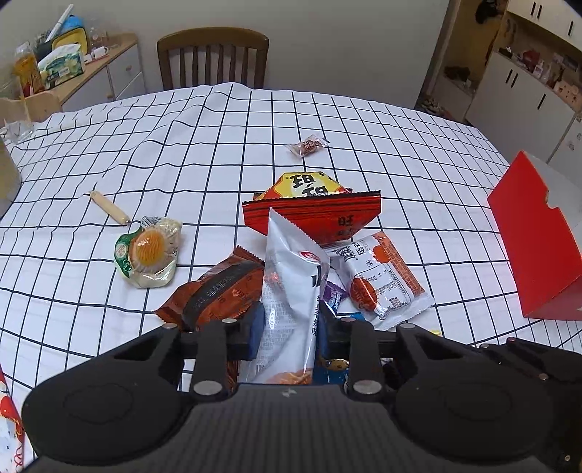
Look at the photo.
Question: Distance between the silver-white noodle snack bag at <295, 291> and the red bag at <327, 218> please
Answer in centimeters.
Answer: 8.8

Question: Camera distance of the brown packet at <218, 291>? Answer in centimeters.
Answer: 17.3

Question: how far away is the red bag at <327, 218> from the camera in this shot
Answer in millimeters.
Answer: 203

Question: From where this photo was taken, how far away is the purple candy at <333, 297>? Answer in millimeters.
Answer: 217

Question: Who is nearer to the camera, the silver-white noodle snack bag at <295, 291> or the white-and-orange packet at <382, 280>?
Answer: silver-white noodle snack bag

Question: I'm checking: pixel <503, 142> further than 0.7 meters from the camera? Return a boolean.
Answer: true

